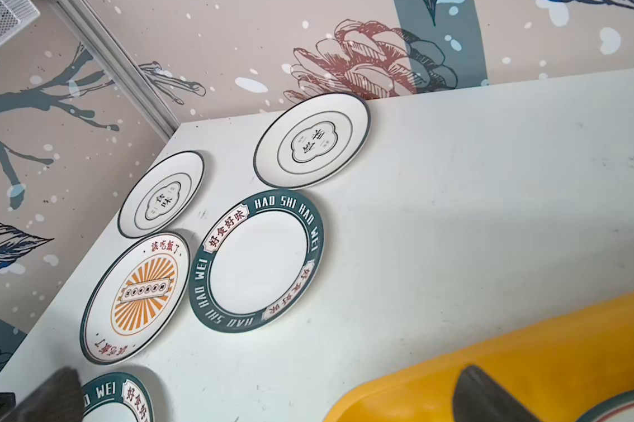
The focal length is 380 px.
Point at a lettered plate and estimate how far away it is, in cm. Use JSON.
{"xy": [313, 139], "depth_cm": 55.0}
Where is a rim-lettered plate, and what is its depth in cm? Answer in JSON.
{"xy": [261, 248], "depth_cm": 46.2}
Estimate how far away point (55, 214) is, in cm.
69.8
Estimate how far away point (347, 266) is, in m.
0.392
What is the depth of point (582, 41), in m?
0.397
